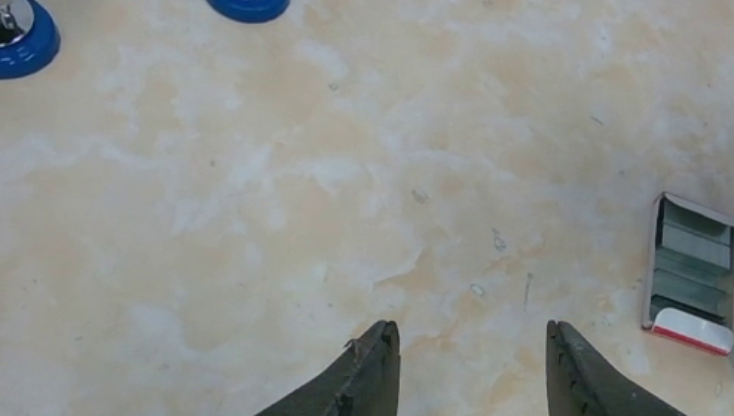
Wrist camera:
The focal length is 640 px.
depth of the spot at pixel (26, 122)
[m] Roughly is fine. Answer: 0.26m
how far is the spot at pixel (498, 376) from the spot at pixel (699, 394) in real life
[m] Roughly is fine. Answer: 0.09m
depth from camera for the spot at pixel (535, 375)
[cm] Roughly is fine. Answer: 24cm
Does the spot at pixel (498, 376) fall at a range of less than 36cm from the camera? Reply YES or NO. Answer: YES
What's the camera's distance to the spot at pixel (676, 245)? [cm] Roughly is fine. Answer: 27cm
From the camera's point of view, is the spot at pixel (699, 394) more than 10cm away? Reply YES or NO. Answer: YES
